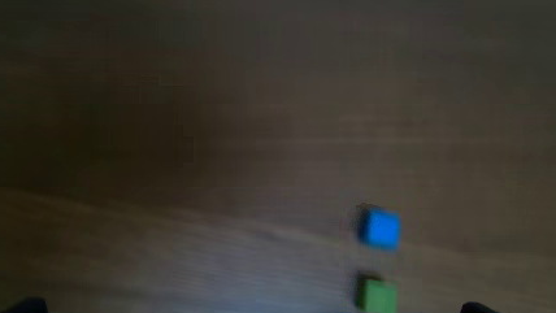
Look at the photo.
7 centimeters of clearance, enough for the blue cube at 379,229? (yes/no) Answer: yes
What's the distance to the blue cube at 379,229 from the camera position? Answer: 38.4 centimeters
